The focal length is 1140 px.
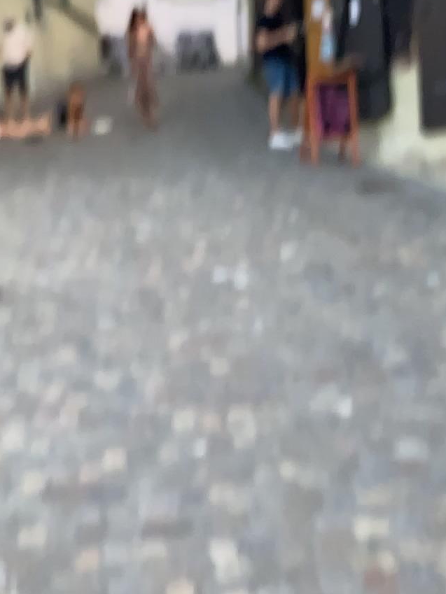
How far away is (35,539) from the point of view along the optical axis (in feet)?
10.8

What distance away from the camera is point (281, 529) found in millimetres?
3275

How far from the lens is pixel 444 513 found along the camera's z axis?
332 cm

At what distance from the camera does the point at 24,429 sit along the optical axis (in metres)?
4.25

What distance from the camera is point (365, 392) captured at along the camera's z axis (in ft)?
14.8

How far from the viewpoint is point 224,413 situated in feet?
14.3
